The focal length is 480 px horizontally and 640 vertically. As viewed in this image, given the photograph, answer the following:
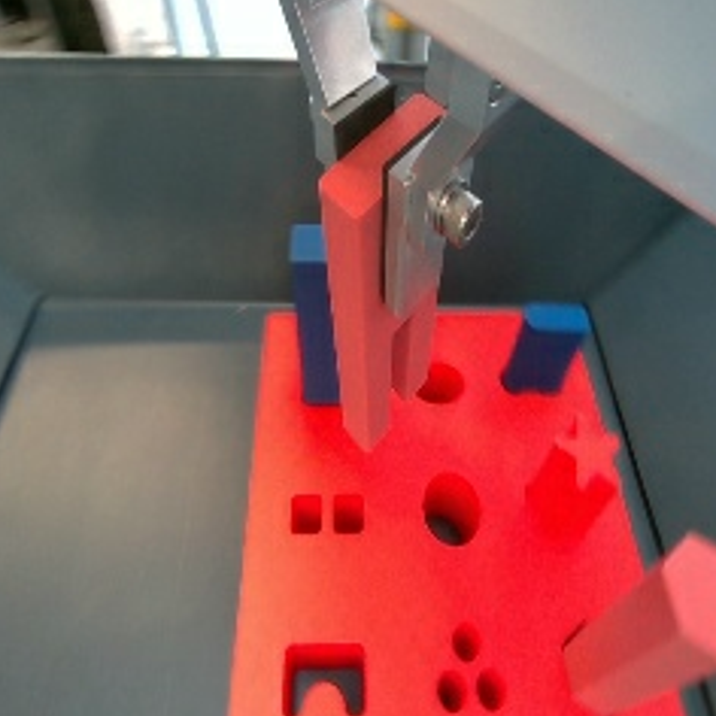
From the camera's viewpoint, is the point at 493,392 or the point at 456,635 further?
the point at 493,392

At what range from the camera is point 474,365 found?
33.5cm

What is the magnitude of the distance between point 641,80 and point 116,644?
337mm

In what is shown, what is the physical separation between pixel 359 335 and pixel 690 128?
102mm

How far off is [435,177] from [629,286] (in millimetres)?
352

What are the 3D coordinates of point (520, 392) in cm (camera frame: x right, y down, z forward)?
(11.2, 1.8, 32.5)

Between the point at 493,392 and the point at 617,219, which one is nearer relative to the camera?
the point at 493,392

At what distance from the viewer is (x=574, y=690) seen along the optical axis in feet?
0.777

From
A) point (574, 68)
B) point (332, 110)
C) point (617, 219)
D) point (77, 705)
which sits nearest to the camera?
point (574, 68)

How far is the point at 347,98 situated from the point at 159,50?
1.038 feet

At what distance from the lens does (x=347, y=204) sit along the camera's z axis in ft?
0.407

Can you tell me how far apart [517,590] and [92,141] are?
1.219 feet

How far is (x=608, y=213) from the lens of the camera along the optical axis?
38.4cm

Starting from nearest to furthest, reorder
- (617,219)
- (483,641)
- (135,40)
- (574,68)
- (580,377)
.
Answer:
(574,68), (483,641), (580,377), (135,40), (617,219)

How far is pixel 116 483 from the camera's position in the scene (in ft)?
1.113

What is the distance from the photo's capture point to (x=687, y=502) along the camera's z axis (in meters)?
0.319

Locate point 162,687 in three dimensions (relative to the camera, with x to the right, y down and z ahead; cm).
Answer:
(-11.7, 14.8, 28.2)

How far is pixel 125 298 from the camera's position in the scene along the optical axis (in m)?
0.414

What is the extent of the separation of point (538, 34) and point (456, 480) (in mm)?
251

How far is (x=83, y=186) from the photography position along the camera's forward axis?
0.366m

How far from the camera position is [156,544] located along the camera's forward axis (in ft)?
1.052

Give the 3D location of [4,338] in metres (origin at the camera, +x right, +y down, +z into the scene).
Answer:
(-0.286, -0.012, 0.382)

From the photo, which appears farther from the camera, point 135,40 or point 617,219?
point 617,219
